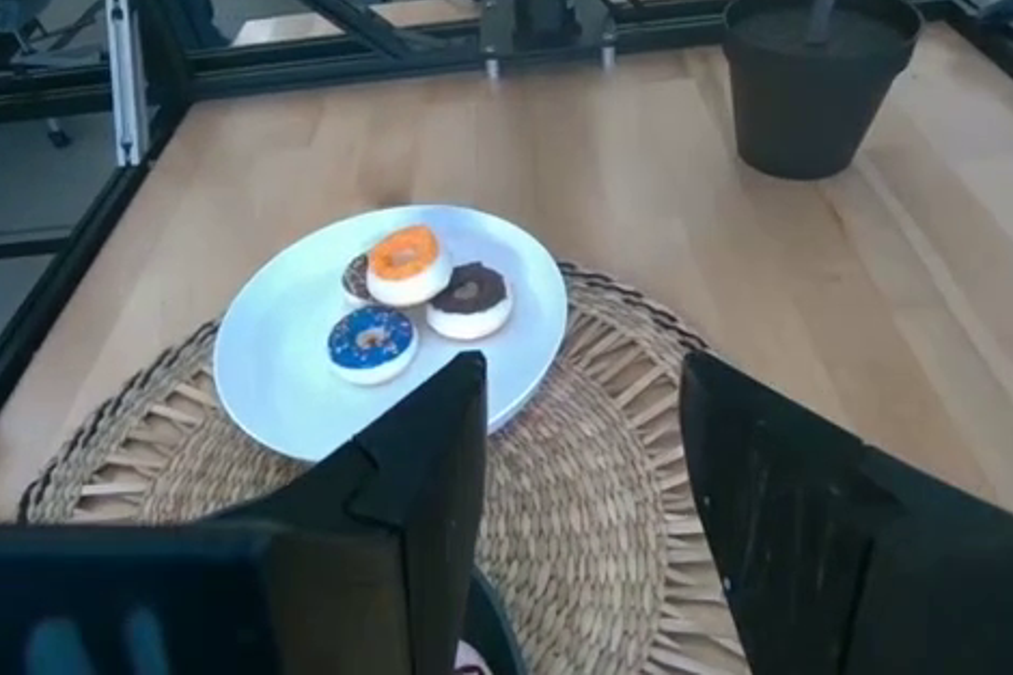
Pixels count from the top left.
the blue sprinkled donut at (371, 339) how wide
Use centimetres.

4.8 cm

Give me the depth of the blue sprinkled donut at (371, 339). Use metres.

0.380 m

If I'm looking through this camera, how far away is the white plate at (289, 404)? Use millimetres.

375 mm

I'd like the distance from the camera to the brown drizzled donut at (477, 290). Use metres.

0.398 m

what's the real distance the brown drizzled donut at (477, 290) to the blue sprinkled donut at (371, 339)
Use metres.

0.065 m

